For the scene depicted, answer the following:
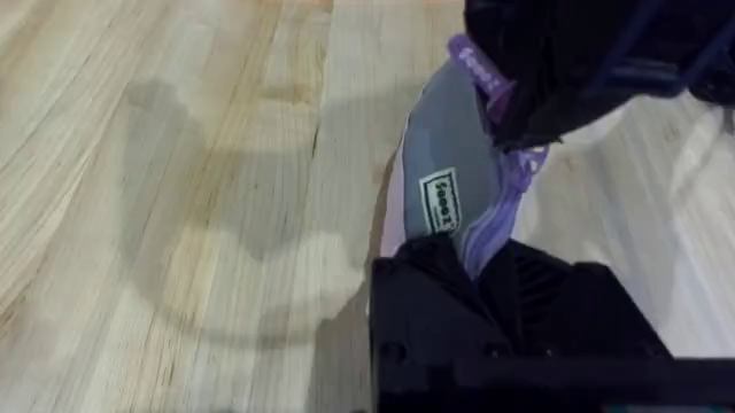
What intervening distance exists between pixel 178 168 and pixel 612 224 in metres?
0.321

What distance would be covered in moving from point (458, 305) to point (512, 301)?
0.078 ft

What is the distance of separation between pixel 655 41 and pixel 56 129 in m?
0.319

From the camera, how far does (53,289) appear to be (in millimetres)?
223

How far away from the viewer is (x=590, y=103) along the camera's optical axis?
115mm

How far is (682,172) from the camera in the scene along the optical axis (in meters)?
0.372

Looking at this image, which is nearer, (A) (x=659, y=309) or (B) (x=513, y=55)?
(B) (x=513, y=55)

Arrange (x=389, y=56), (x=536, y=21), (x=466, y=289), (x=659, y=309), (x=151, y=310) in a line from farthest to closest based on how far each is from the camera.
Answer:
(x=389, y=56), (x=659, y=309), (x=151, y=310), (x=466, y=289), (x=536, y=21)

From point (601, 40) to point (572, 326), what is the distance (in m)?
0.086

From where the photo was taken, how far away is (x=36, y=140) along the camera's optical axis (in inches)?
10.41

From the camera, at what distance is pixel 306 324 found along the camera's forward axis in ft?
0.789

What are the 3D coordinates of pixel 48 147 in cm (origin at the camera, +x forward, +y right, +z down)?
(26.4, -19.9, -4.0)

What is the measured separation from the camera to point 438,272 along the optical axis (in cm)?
16.6

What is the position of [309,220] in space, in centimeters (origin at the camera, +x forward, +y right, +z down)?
(27.4, -3.6, 0.7)

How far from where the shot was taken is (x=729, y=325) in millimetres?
299

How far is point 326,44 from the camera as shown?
1.191 feet

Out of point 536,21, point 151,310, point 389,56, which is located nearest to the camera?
point 536,21

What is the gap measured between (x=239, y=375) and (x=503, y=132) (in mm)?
177

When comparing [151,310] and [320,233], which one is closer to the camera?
[151,310]

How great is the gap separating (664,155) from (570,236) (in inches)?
6.06

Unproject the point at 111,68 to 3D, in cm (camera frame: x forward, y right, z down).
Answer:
(30.5, -18.4, -10.4)

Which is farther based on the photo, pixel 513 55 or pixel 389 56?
pixel 389 56

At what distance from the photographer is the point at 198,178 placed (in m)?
0.274
